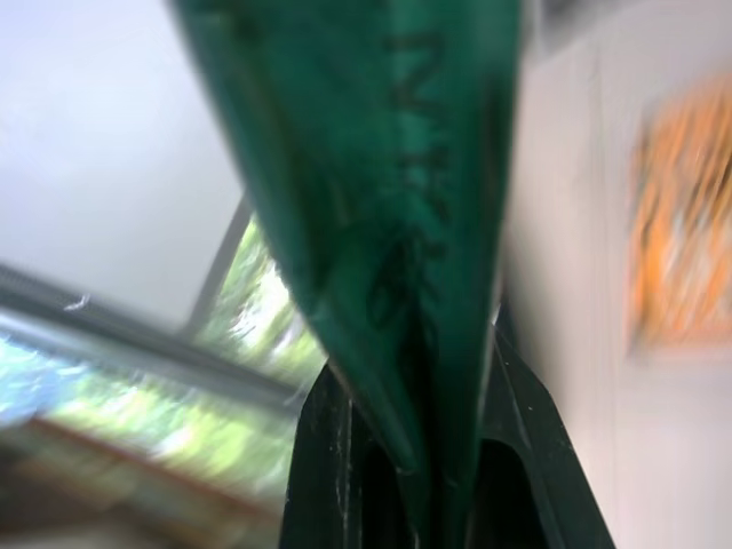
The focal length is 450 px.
- From the camera, how far is the spot at pixel (540,406), in centimetres?
= 7
- depth from camera for the spot at pixel (302,451)
Measure in centimetres.
= 6
- Estimate how far from the lens the spot at pixel (321,444) is. Measure in centimetres.
= 6
- Camera-to-spot at pixel (542,427) range, in centimetres?
= 6
